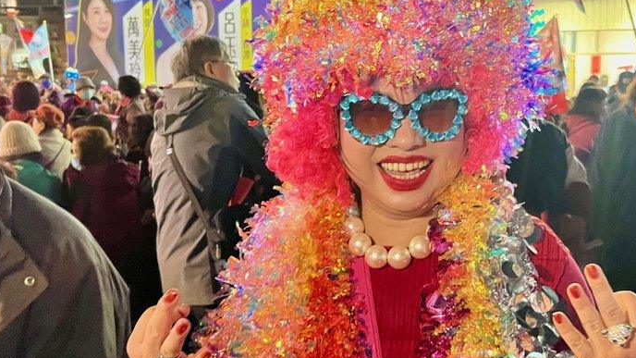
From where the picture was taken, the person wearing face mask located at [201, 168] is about 3.0 m away.
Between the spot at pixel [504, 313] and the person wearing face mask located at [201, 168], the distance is 1.5 m.
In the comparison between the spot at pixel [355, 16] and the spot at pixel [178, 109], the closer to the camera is the spot at pixel [355, 16].
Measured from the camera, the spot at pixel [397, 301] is 1.9 m away.
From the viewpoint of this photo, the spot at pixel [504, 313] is 1.8 m away.
